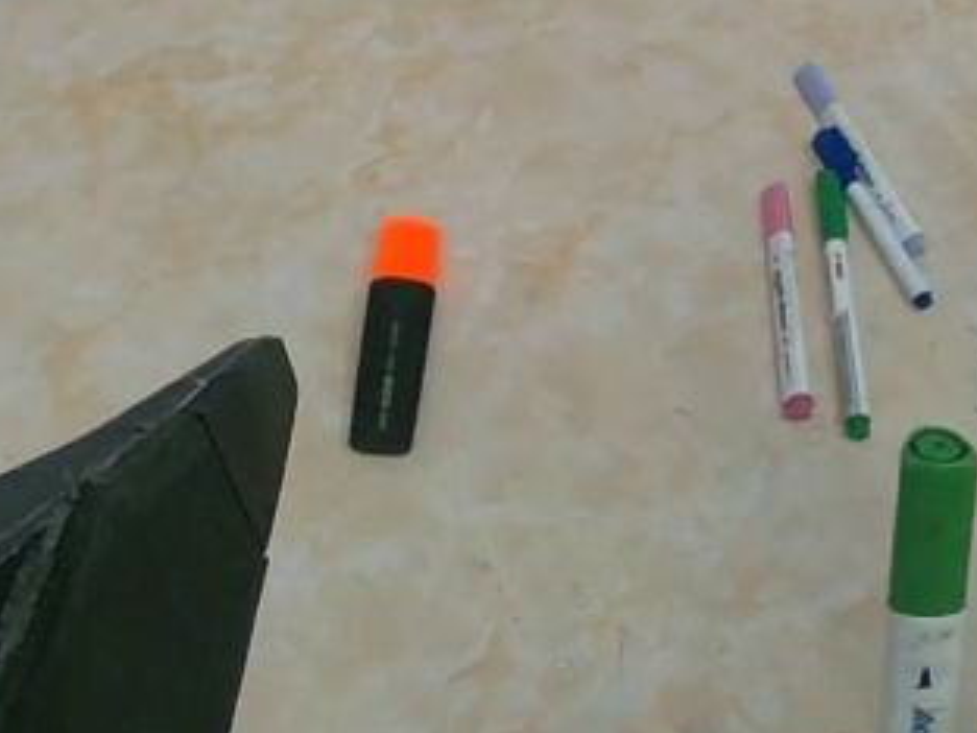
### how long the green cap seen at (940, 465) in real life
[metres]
0.031m

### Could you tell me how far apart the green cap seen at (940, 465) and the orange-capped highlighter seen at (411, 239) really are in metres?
0.360m

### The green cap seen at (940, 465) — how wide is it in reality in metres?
0.012m

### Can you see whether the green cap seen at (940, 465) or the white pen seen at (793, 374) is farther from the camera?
The white pen

